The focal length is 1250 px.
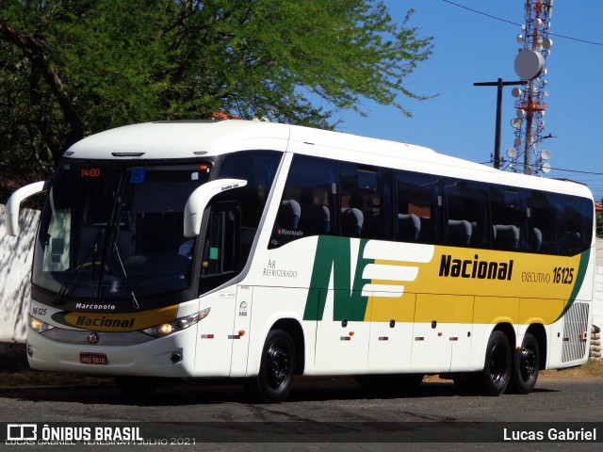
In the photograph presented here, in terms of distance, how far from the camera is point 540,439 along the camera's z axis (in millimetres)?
13383

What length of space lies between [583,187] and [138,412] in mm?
12858

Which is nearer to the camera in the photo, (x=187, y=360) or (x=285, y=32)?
(x=187, y=360)

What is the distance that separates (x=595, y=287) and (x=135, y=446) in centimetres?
2502

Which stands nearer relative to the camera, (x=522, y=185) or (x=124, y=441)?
(x=124, y=441)

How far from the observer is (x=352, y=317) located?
57.1ft

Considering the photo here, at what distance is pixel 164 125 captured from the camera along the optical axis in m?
16.0

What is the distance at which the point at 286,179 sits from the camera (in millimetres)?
15953

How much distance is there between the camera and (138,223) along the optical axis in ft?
48.5

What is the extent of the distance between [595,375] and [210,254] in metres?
17.3

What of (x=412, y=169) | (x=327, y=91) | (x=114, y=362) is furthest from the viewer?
(x=327, y=91)

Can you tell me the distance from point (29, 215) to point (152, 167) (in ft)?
17.7

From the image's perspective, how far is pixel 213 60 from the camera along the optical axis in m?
21.5

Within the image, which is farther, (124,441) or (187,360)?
(187,360)

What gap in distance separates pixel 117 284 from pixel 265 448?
160 inches

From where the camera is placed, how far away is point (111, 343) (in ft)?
47.4

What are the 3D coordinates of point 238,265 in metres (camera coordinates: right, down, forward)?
(-0.76, 0.47, 15.13)

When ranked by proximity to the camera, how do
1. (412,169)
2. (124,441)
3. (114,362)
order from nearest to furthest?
1. (124,441)
2. (114,362)
3. (412,169)

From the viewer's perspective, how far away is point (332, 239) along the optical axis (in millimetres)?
16828

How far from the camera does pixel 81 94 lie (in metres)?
20.8

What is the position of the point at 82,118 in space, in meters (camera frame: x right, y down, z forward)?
(-3.79, -1.87, 21.56)

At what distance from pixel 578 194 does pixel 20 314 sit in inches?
421

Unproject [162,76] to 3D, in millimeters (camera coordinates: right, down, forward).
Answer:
(-2367, -2544, 21234)
